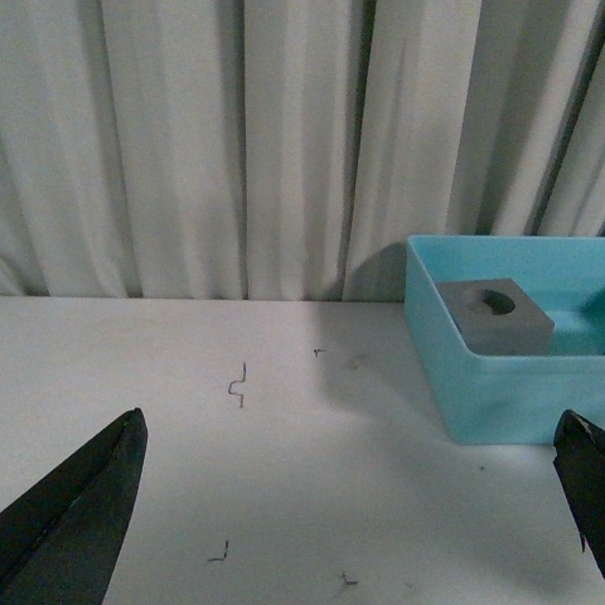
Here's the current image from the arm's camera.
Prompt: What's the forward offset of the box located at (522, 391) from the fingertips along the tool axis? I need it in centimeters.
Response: Estimated 23.8 centimeters.

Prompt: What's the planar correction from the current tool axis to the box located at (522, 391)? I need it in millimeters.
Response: The gripper should go 174 millimeters right and 188 millimeters down.

